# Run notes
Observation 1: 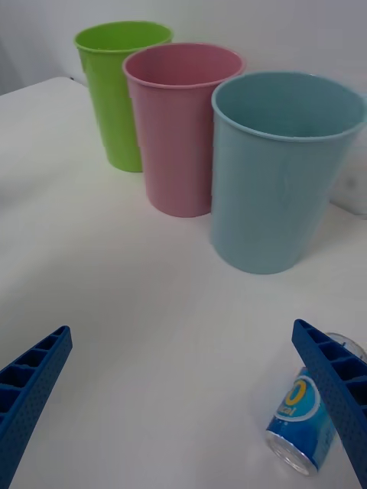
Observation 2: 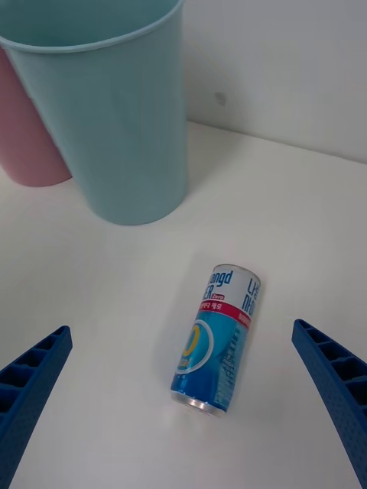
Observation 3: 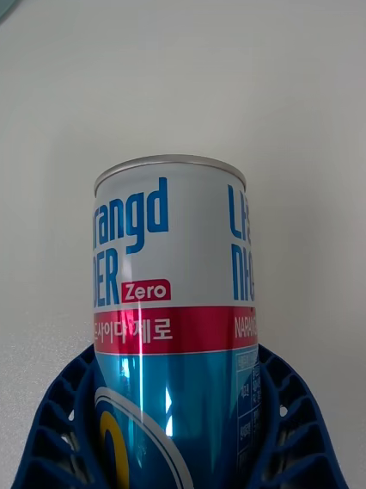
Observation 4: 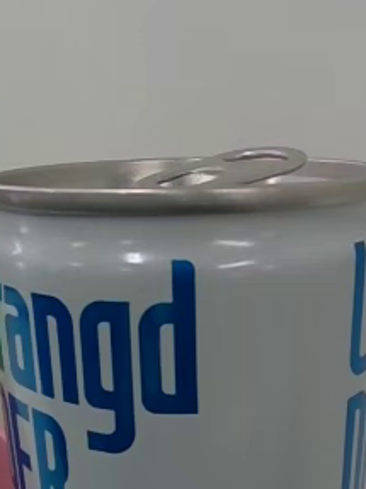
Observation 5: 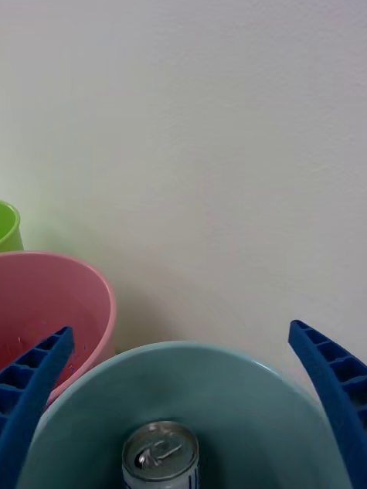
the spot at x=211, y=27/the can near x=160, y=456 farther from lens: spot at x=211, y=27
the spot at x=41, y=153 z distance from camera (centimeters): 37
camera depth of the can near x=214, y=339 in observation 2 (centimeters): 27
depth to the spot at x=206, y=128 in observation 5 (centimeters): 26
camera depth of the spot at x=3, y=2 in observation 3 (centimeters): 16
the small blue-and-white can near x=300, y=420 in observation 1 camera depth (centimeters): 28
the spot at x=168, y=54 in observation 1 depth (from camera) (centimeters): 46
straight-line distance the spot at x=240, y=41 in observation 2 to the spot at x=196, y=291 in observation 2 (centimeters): 33
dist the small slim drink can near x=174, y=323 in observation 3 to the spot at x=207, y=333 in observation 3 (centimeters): 1
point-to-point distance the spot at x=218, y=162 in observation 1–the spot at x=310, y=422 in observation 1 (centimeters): 29
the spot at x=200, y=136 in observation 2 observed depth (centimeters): 49
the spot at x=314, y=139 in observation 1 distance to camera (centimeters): 27
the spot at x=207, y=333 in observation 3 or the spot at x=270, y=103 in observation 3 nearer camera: spot at x=207, y=333 in observation 3
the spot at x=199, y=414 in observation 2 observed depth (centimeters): 28
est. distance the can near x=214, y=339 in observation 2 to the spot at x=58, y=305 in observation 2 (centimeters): 19
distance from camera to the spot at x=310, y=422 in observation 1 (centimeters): 28
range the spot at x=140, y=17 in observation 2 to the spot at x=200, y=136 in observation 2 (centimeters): 20
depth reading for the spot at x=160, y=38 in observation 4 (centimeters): 29
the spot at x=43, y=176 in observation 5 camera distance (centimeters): 39
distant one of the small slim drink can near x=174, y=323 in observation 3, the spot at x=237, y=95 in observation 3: spot at x=237, y=95 in observation 3
